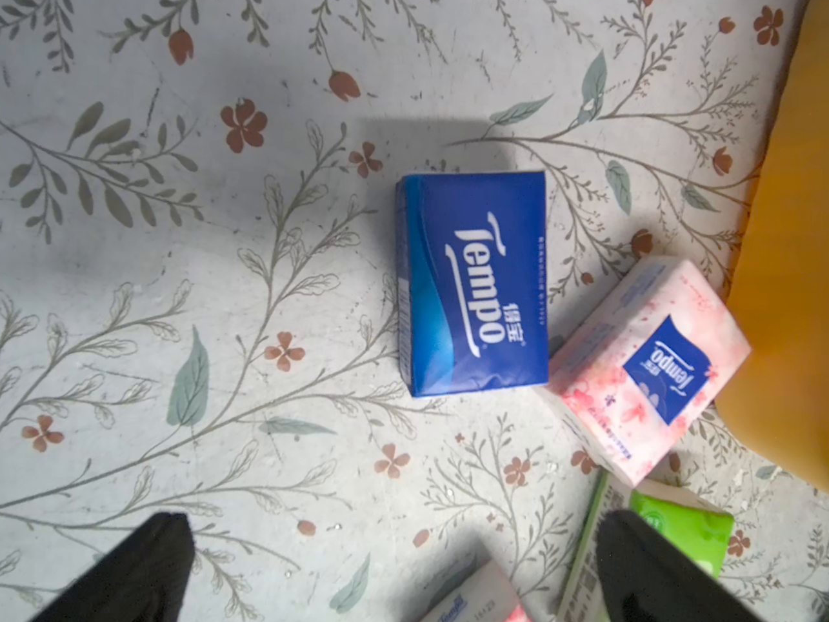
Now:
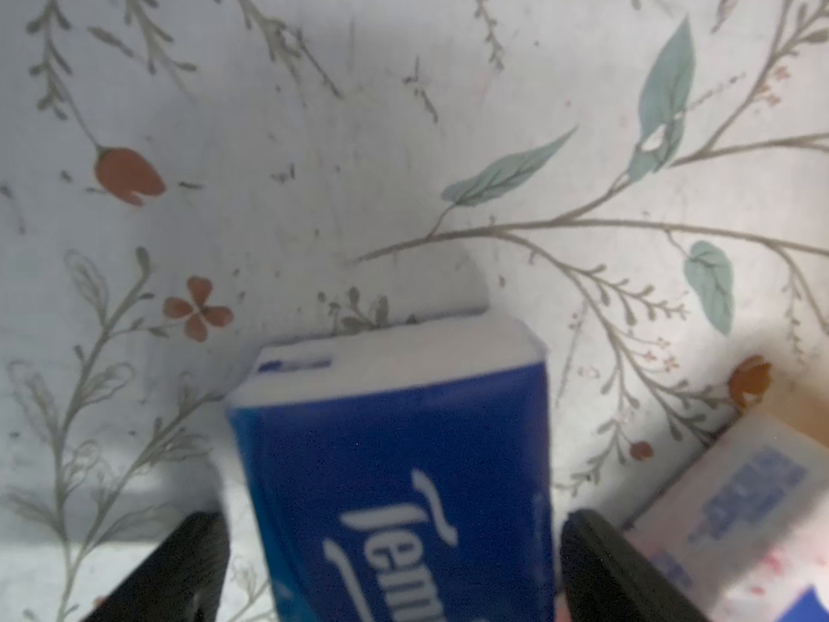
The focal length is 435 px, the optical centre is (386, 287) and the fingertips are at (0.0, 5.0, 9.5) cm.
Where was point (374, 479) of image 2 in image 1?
[470, 214]
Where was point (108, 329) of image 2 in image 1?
[319, 164]
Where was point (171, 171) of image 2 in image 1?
[364, 87]
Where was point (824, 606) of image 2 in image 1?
[676, 326]
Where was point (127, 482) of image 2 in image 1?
[312, 256]
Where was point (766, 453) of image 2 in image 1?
[648, 267]
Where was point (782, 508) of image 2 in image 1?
[655, 283]
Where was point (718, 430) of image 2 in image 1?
[626, 270]
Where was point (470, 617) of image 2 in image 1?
[509, 301]
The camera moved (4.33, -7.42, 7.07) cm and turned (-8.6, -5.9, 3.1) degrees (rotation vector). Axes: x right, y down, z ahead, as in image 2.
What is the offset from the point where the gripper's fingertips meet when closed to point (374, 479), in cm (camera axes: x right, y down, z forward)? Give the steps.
In image 1: (470, 214)
Lens distortion: small
With the camera's turn undone = (470, 214) rotated by (8.6, 5.9, -3.1) degrees = (516, 136)
Shift in y = 136 − 479 = -343 px
Pixels from centre = 136 − 287 = -151 px
Depth = (focal length × move down − pixels from centre × move ahead) / shift = (435 × (-7.42) − (-151) × 7.07) / (-343) = (-3227.7 − (-1067.57)) / (-343) = -2160.13 / (-343) = 6.3 cm
Right of the camera ≈ -0.2 cm
Down from the camera ≈ 2.6 cm
From the fingertips = (right, down, depth) − fingertips = (-0.2, 2.6, 6.3) − (0.0, 5.0, 9.5) = (-0.2, -2.4, -3.2) cm
Between the fingers? no
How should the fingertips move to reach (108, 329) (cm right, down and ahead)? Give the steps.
In image 1: (319, 164)
Lens distortion: small
With the camera's turn undone = (319, 164) rotated by (8.6, 5.9, -3.1) degrees = (353, 95)
Shift in x = 353 − 108 = 245 px
Pixels from centre = 353 − 386 = -33 px
Depth = (focal length × move right − pixels from centre × move ahead) / shift = (435 × 4.33 − (-33) × 7.07) / 245 = (1883.55 − (-233.31)) / 245 = 2116.86 / 245 = 8.6 cm
Right of the camera = (x − centre x) × depth / focal length = (108 − 386) × 8.6 / 435 = -5.5 cm
Down from the camera = (y − centre y) × depth / focal length = (329 − 287) × 8.6 / 435 = 0.8 cm
From the fingertips = (right, down, depth) − fingertips = (-5.5, 0.8, 8.6) − (0.0, 5.0, 9.5) = (-5.5, -4.2, -0.9) cm
Between the fingers? no
